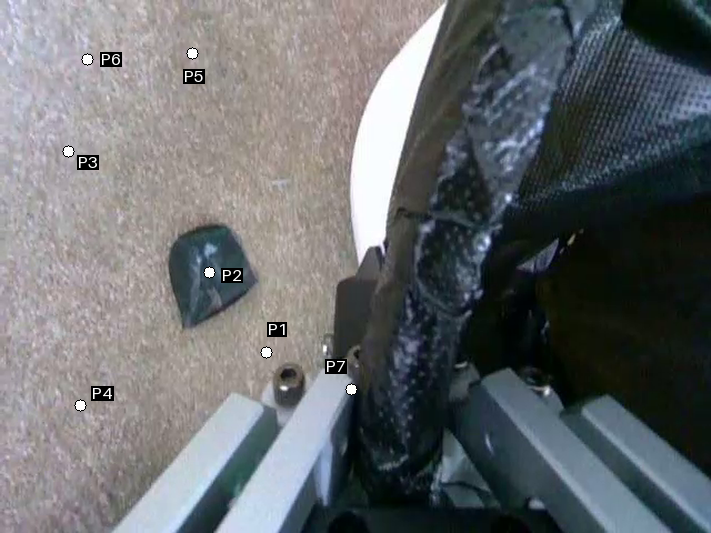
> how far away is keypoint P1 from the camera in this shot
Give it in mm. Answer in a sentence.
The camera is separated from keypoint P1 by 331 mm.
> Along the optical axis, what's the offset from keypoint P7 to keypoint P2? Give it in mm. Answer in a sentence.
Relative to keypoint P7, keypoint P2 is further back by 207 mm.
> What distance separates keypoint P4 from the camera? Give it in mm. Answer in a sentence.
The distance between the lens and keypoint P4 is 274 mm.
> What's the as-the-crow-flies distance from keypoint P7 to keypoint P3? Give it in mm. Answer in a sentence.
The distance from keypoint P7 to keypoint P3 is 264 mm.
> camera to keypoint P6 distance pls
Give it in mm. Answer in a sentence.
The camera's distance to keypoint P6 comes out to 240 mm.
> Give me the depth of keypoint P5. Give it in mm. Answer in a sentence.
From the lens, keypoint P5 is about 266 mm away.
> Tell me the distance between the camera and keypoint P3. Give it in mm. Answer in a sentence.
From where the picture was taken, keypoint P3 is about 244 mm away.
